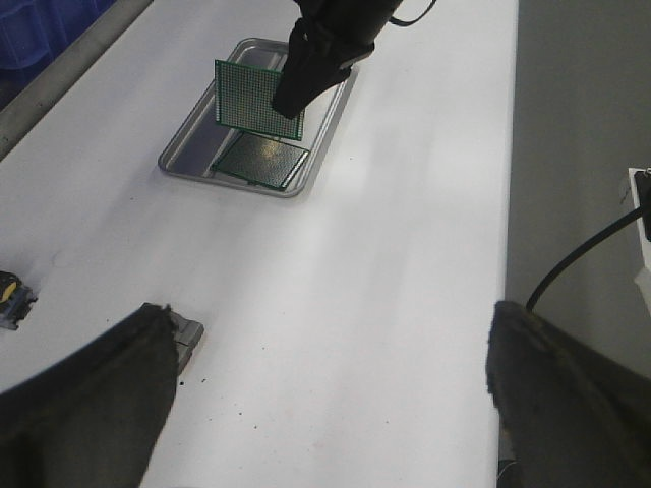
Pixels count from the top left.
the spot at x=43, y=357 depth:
36.8 centimetres
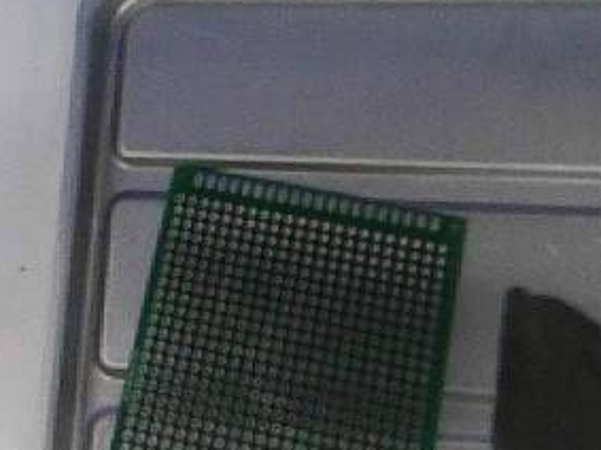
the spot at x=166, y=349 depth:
21.6 centimetres
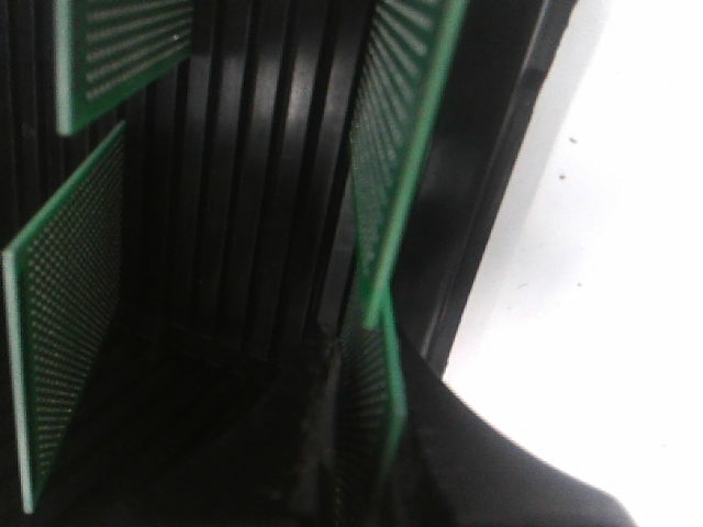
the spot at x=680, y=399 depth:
15.1 centimetres
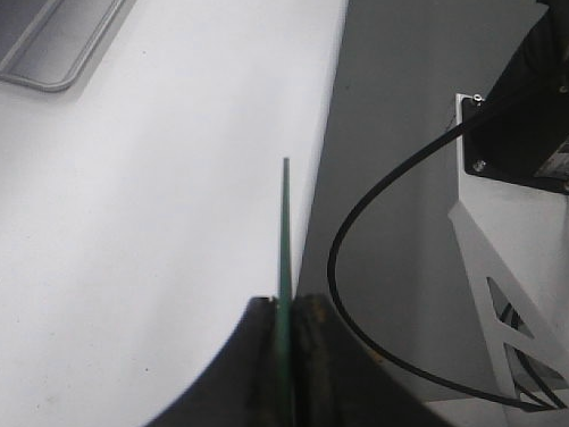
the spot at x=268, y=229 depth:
36.4 centimetres
